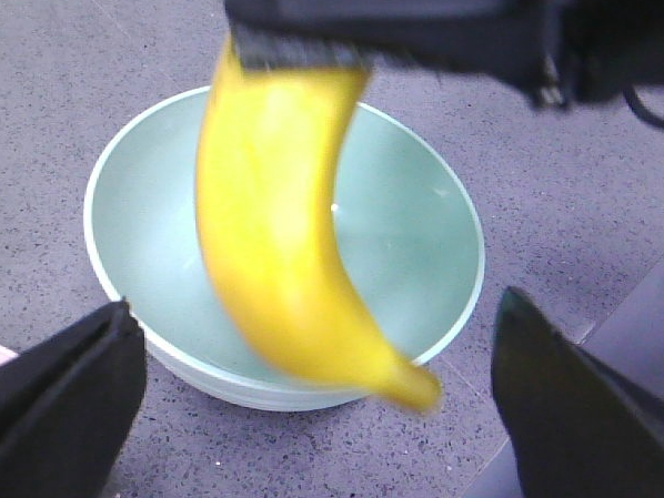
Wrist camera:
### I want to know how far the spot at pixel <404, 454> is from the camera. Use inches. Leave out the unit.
12.1

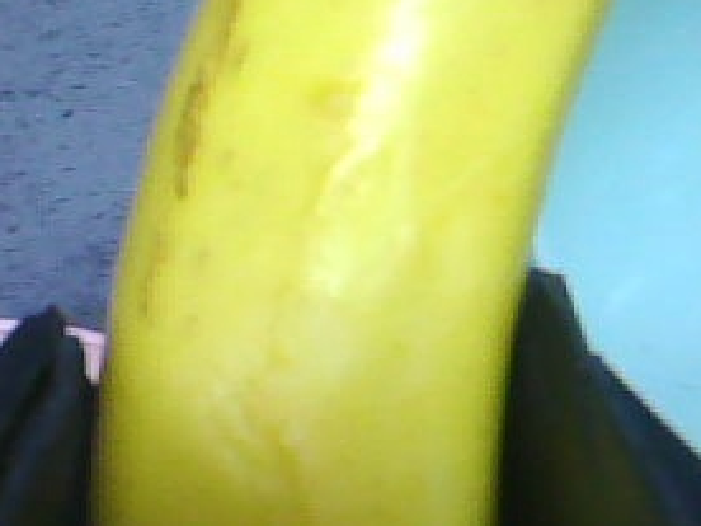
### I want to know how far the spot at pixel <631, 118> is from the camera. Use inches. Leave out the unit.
13.1

